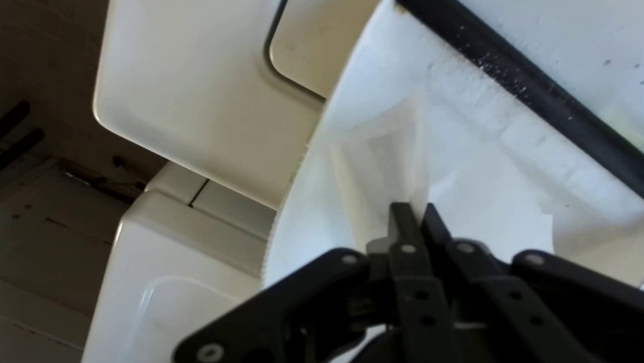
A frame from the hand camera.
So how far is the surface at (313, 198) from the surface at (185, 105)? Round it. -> The distance from the surface at (313, 198) to the surface at (185, 105) is 10 cm.
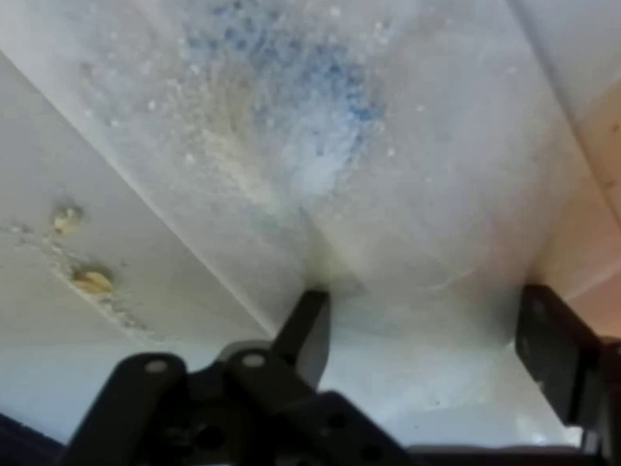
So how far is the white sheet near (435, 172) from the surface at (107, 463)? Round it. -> The distance from the white sheet near (435, 172) to the surface at (107, 463) is 10 cm.
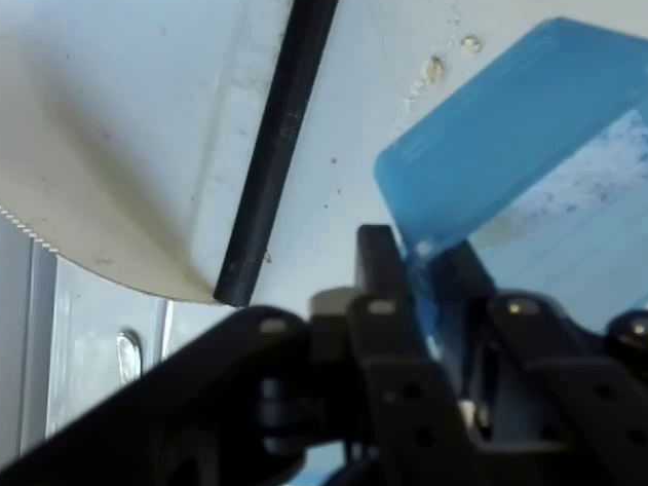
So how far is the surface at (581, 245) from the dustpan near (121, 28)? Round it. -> The distance from the surface at (581, 245) to the dustpan near (121, 28) is 29 cm.
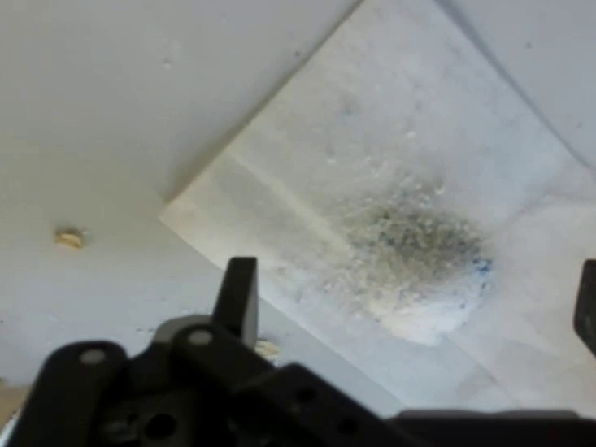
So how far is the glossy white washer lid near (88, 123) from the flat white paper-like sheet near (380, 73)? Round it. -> The distance from the glossy white washer lid near (88, 123) to the flat white paper-like sheet near (380, 73) is 8 cm.
